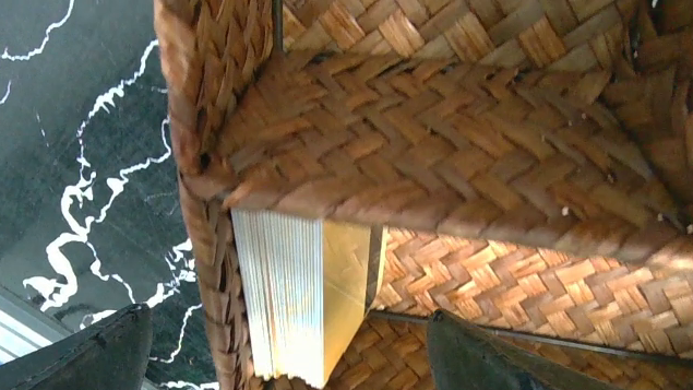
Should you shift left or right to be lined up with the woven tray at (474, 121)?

right

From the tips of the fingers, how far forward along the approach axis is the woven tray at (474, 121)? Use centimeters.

0.6

